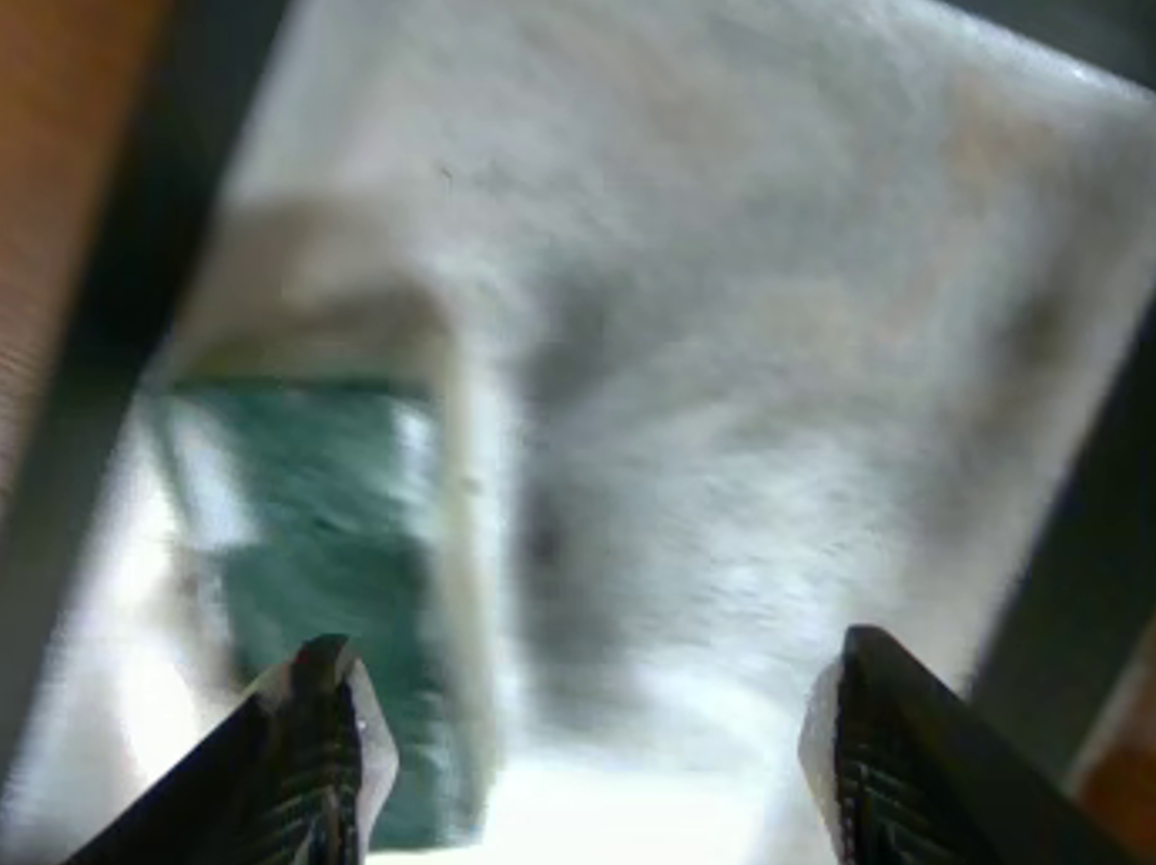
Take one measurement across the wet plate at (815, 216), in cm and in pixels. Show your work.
Physical span ≈ 19.2 cm
Edges: (92, 271), (1141, 622)
Span in the image = sqrt((1141 - 92)^2 + (622 - 271)^2) = 1106 px
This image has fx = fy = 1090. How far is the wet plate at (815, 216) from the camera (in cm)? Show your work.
Depth = focal length * physical span / span in the image = 1090 * 19.2 / 1106 = 18.9 cm
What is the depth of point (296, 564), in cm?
19.4
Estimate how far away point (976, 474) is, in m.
0.213
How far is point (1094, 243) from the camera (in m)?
0.207
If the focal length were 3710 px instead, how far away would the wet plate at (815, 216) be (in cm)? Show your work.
Depth = focal length * physical span / span in the image = 3710 * 19.2 / 1106 = 64.4 cm
